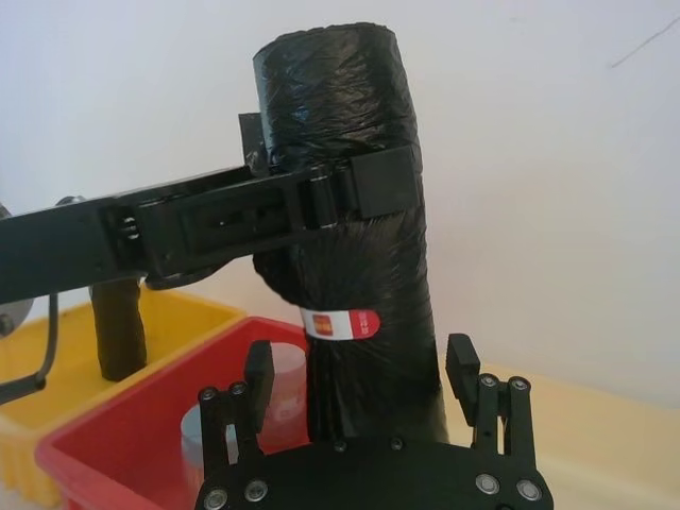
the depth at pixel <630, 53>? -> Roughly 326 mm from the viewpoint.
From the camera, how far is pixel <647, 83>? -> About 328 mm from the camera.
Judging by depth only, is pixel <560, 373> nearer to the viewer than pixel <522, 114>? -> No
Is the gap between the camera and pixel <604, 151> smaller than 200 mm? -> No
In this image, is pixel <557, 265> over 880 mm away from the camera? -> No
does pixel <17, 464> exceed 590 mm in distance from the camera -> No
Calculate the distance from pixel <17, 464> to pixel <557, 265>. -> Roughly 489 mm in a straight line.
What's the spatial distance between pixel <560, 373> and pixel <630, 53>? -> Around 304 mm, point to point.
